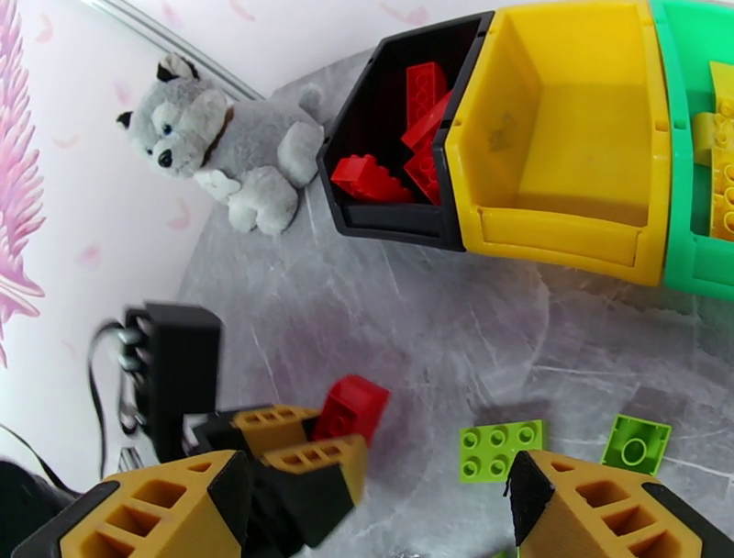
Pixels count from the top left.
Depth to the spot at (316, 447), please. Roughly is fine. approx. 19 centimetres
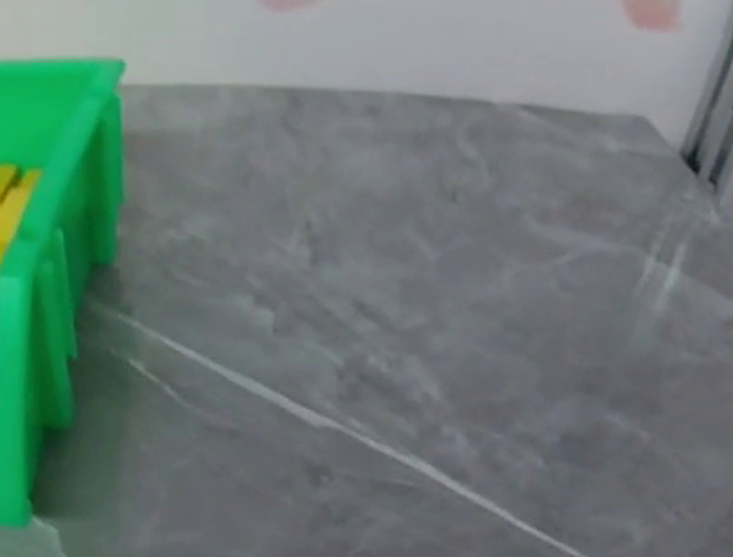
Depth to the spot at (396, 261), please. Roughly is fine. approx. 33 centimetres
